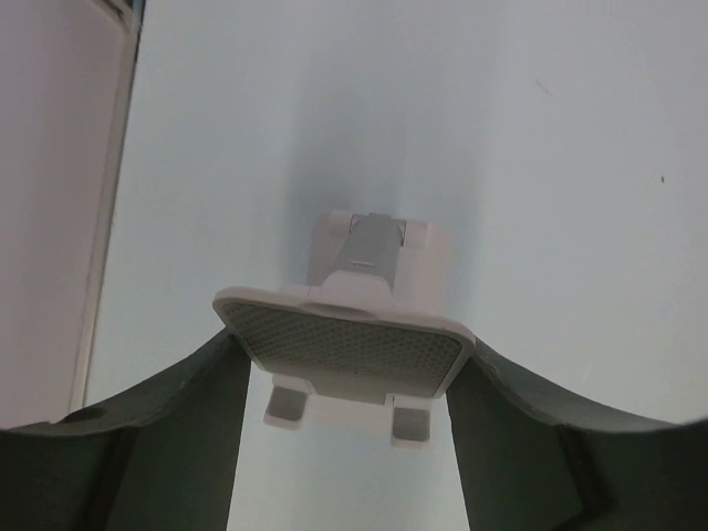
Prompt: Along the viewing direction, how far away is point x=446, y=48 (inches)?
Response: Around 11.0 in.

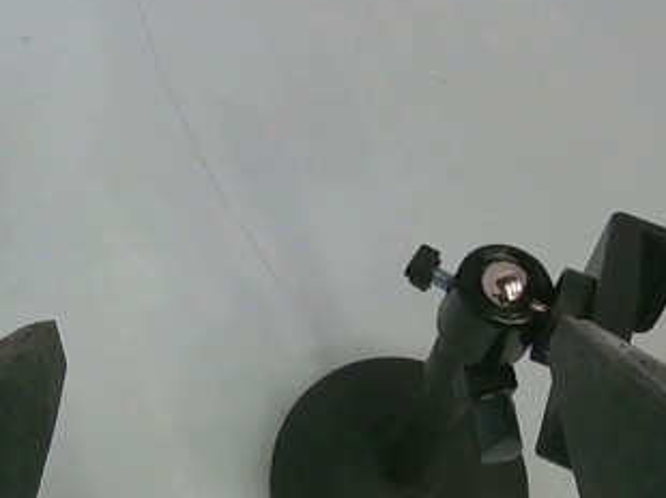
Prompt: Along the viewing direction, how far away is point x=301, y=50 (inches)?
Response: Around 20.0 in.

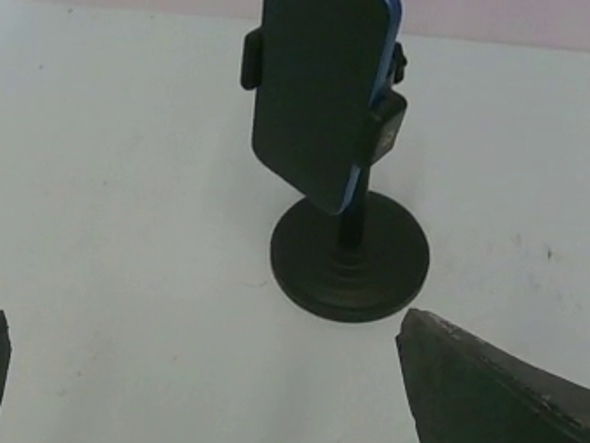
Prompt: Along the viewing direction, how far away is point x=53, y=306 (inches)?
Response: Around 18.6 in.

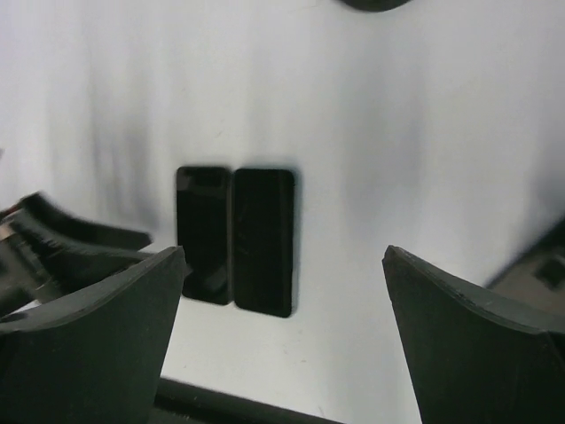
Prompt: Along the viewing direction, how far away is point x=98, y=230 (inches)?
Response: Around 14.4 in.

